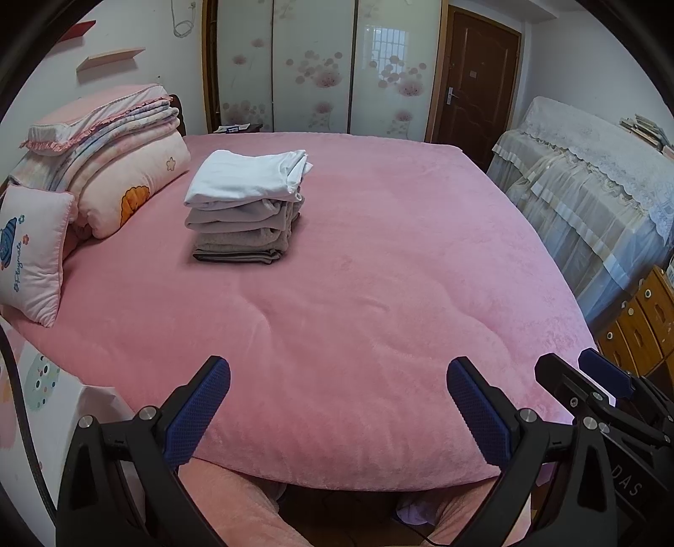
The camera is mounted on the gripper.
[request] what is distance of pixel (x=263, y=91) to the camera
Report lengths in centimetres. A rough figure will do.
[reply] Approximately 175 cm.
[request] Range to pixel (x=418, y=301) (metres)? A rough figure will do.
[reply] Roughly 0.49 m from the viewpoint.
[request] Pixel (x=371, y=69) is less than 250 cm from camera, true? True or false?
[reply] True
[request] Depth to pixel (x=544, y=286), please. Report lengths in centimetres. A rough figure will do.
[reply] About 52 cm.
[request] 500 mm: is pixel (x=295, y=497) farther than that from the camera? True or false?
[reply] True
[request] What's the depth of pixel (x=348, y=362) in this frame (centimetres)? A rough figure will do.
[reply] The camera is 40 cm from pixel (x=348, y=362).
